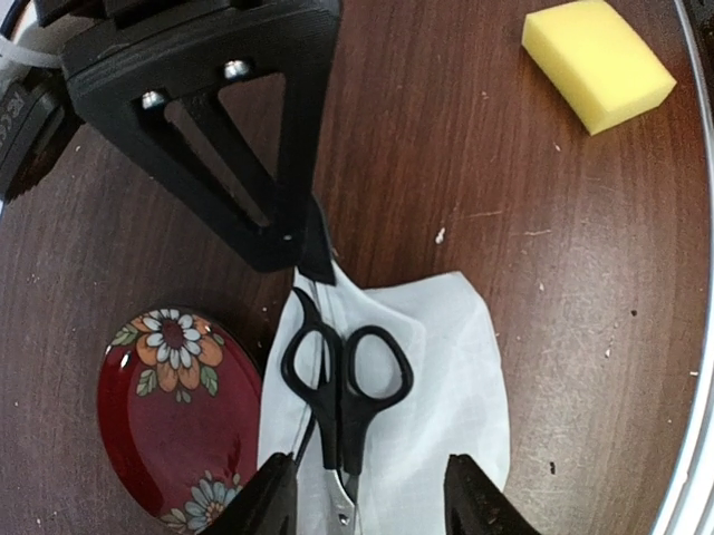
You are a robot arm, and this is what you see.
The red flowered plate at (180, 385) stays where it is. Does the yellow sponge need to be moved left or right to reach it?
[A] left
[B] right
[A] left
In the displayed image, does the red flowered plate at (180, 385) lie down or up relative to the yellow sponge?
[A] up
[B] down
[B] down
